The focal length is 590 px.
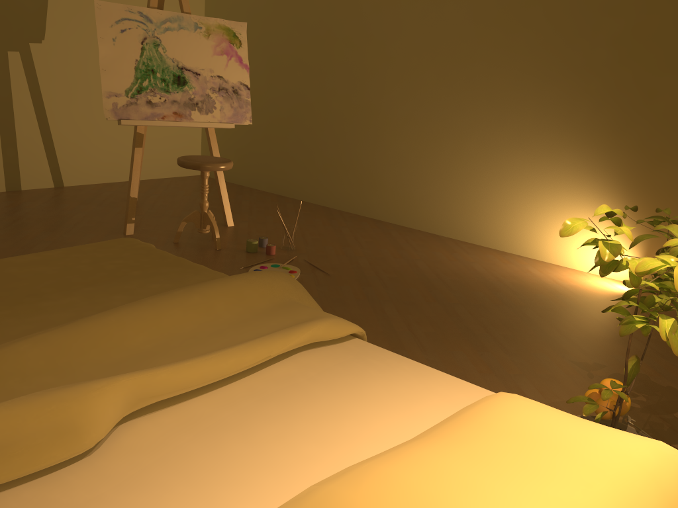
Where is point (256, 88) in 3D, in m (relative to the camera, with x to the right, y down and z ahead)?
(-0.79, -1.57, 5.59)

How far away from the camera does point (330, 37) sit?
4.98 metres

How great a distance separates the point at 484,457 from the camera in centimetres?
93

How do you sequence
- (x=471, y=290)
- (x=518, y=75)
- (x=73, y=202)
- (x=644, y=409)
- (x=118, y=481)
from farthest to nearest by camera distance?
(x=73, y=202) → (x=518, y=75) → (x=471, y=290) → (x=644, y=409) → (x=118, y=481)

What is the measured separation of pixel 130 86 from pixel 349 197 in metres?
2.08

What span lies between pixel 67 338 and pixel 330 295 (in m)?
1.88

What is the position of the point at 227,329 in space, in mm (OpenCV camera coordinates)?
(-306, 206, 1611)

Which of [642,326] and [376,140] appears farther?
[376,140]

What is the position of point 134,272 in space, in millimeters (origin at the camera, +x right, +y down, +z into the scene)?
(-685, 63, 1963)

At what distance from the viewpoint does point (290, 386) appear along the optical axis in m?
1.42

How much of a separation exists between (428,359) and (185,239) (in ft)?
6.76

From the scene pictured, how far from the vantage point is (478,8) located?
418 cm

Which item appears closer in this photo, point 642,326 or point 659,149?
point 642,326

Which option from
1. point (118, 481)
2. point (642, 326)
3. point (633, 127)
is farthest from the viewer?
point (633, 127)

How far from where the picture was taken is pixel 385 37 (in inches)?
184

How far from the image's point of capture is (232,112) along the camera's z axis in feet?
13.8

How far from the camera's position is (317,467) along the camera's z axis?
1130 mm

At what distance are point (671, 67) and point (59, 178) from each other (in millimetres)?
4693

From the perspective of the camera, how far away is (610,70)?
3734 mm

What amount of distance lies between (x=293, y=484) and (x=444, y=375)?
0.60 meters

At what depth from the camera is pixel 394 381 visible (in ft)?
4.89

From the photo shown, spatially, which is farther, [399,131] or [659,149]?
[399,131]

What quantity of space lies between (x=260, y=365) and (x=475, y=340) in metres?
1.49
